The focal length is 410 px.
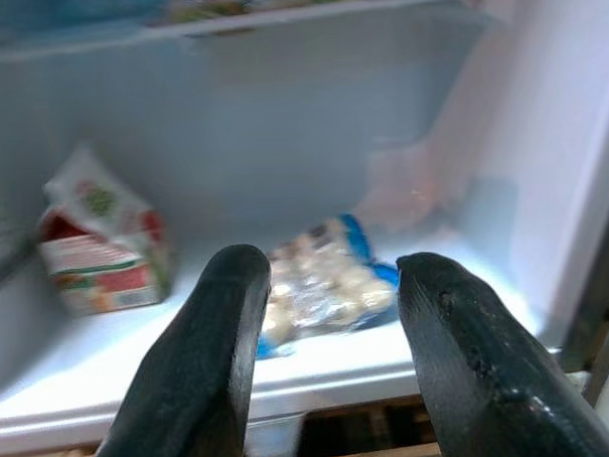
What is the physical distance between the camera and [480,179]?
294mm

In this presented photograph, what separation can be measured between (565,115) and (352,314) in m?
0.161

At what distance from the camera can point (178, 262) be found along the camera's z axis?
33.4cm

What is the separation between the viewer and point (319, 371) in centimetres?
23.8

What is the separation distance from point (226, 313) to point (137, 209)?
260 mm

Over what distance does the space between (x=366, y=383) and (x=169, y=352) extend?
0.201 meters

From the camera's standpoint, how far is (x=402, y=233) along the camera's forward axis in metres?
0.335

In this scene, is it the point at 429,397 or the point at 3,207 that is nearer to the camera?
the point at 429,397

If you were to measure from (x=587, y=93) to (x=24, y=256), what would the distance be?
0.355m

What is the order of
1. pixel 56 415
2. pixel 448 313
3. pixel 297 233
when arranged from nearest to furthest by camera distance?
pixel 448 313, pixel 56 415, pixel 297 233

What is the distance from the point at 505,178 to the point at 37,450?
1.105 feet

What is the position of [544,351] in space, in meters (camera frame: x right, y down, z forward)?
(0.037, 0.019, 0.064)

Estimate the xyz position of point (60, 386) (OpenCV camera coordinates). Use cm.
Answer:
(-15.0, 9.7, 24.7)

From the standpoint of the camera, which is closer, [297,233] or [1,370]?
[1,370]

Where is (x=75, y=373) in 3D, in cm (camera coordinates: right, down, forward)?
(-14.4, 9.1, 25.2)

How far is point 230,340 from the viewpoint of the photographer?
0.064 meters

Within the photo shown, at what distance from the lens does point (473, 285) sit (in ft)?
0.246

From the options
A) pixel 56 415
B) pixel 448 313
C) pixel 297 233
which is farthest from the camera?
pixel 297 233

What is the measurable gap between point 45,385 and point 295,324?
6.25 inches

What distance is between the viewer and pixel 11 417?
23.5cm

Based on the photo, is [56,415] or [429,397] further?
[56,415]

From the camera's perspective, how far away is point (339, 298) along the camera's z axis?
0.904 ft

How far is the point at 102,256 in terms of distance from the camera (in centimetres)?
26.9
